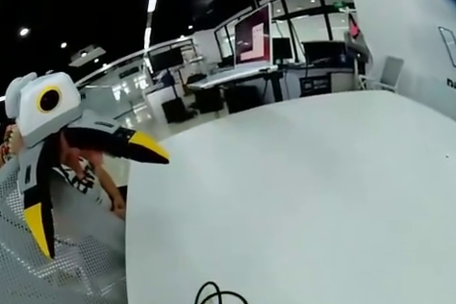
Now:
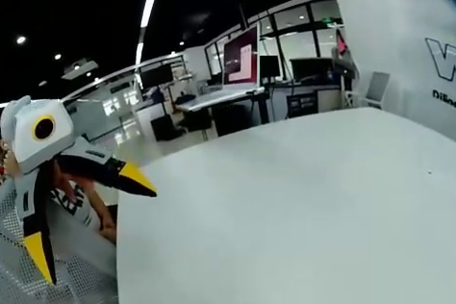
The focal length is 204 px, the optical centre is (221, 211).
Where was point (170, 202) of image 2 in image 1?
[181, 178]
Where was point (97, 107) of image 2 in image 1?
[106, 92]
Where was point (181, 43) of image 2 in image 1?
[190, 27]
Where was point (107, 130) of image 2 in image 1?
[117, 114]
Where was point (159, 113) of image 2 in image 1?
[169, 95]
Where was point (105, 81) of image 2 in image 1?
[113, 66]
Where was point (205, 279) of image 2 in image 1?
[217, 254]
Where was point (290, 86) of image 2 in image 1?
[302, 68]
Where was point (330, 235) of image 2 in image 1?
[348, 210]
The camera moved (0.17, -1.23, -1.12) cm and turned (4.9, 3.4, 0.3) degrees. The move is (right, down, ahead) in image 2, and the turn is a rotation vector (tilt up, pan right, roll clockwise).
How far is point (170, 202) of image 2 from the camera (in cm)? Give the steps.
Match in image 1: (181, 178)
Lens distortion: small
With the camera's turn undone = (181, 178) rotated by (-4.9, -3.4, -0.3) degrees = (169, 196)
Shift in y = 196 − 202 = -6 px, too small to triangulate
Depth by eye ≈ 33.5 cm
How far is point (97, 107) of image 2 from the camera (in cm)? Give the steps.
Match in image 1: (106, 92)
Lens distortion: too large to triangulate
Depth by eye ≈ 398.3 cm
